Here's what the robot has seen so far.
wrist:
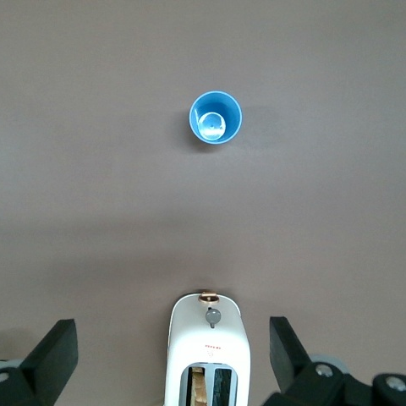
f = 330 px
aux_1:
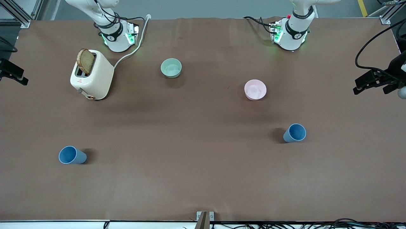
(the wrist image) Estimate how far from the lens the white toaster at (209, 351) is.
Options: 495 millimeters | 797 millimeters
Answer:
495 millimeters
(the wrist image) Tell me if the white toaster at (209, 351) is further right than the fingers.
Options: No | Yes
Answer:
Yes
